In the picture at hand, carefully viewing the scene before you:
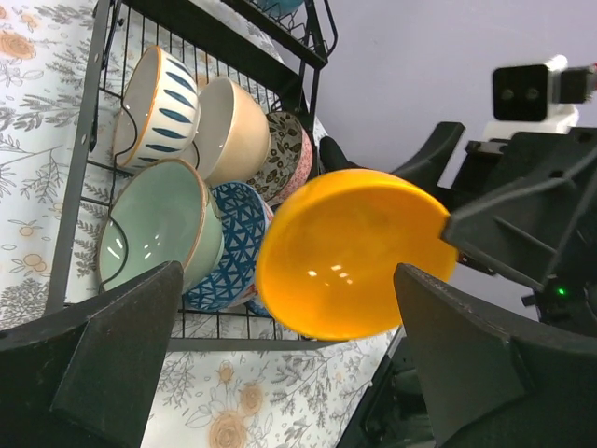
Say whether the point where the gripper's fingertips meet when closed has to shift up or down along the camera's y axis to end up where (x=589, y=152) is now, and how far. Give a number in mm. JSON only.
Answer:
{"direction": "up", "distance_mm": 60}

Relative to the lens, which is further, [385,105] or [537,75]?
[385,105]

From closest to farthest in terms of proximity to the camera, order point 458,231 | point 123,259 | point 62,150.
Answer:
point 458,231
point 123,259
point 62,150

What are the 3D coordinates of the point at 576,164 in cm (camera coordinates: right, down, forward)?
(16.0, -3.5, 20.3)

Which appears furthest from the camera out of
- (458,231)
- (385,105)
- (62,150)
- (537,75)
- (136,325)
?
(385,105)

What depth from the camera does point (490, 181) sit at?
25.4cm

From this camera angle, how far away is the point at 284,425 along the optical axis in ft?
1.231

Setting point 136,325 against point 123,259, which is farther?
point 123,259

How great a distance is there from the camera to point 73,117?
0.350 m

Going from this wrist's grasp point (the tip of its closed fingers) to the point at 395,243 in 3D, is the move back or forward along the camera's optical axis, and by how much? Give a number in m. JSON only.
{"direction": "forward", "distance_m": 0.070}

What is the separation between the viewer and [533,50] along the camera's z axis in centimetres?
53.7

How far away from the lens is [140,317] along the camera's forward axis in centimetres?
10.9

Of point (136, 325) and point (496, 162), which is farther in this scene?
point (496, 162)

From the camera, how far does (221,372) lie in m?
0.350

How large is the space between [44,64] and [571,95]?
450 millimetres

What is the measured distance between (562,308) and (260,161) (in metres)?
0.301

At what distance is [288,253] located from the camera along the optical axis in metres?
0.214

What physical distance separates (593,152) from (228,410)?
13.42 inches

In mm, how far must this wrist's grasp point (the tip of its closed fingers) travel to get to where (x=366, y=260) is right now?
96

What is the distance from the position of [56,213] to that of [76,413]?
0.279 metres

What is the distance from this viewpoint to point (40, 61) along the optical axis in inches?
13.81

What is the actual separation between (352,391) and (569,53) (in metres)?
0.561

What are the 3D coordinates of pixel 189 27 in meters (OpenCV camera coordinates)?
(-0.131, -0.258, 0.468)

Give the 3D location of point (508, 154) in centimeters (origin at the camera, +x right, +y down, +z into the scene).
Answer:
(15.2, -5.1, 25.3)

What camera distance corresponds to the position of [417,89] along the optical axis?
0.635 metres

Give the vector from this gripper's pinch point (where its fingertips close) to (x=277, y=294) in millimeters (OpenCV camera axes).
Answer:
(-6, 20, 60)

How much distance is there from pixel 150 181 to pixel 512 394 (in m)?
0.293
